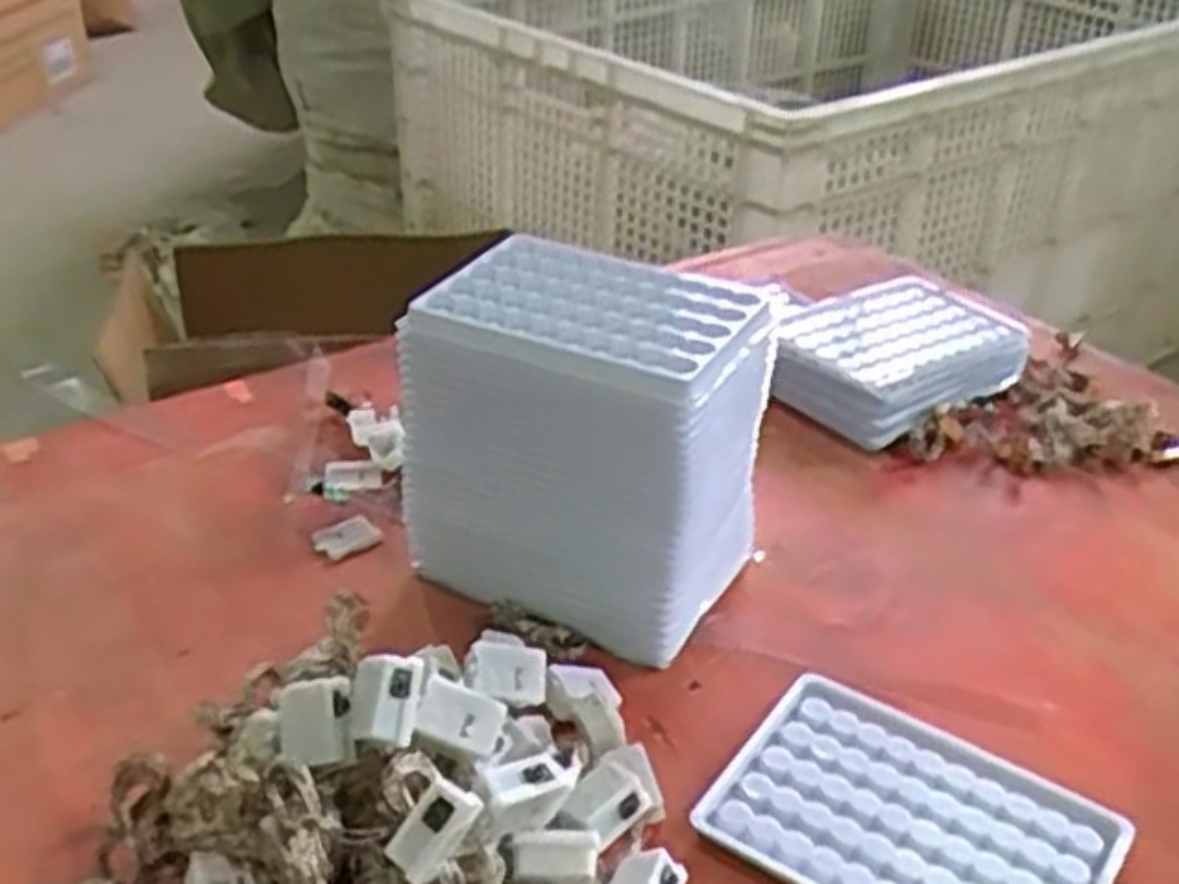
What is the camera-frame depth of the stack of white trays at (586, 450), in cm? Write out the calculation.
Opposite edges: (616, 257), (616, 656)
Real span across the view ≈ 17.1 cm
Span in the image = 656 - 257 = 399 px
Focal length ≈ 1240 px
Depth = focal length × real span / span in the image = 1240 × 17.1 / 399 = 53.1 cm
